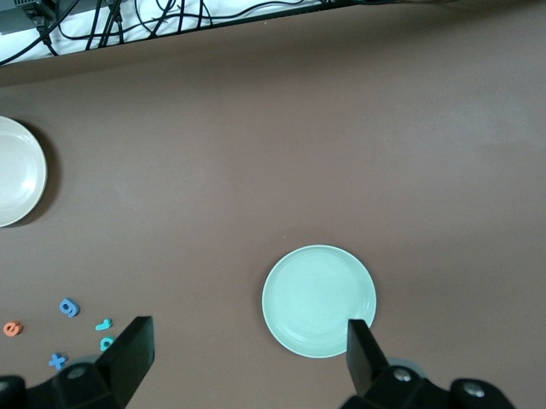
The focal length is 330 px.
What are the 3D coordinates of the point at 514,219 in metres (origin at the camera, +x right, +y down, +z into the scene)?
(0.433, 0.024, 0.590)

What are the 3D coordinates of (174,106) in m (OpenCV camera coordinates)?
(-0.181, -0.178, 0.591)

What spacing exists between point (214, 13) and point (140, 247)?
1.456 ft

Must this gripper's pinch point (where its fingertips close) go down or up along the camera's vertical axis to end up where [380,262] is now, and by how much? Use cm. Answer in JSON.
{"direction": "down", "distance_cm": 4.1}

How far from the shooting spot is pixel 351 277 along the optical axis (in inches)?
23.12

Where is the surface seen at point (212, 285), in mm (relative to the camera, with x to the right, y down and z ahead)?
(-112, 144, 595)

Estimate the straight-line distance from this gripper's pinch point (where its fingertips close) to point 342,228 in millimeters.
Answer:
449

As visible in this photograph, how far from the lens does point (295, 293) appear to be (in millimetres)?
589

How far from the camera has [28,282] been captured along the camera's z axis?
1.958 ft

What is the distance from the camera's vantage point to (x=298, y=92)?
59.0cm

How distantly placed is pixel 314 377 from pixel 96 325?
40.7 centimetres

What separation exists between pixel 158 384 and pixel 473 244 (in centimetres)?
62.7

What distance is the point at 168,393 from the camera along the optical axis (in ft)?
1.97

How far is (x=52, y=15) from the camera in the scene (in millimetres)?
570

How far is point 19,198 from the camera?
586mm

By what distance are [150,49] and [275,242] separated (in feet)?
1.36

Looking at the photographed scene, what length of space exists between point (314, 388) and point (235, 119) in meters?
0.51

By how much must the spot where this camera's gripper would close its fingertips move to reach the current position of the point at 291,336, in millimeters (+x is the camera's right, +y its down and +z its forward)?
(40, 174, 422)

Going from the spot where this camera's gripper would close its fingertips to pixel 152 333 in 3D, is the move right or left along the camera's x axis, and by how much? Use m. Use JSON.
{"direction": "left", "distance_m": 0.047}

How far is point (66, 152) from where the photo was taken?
1.947 feet

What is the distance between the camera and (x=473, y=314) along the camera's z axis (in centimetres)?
59.2

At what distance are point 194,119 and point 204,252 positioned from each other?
24.0cm
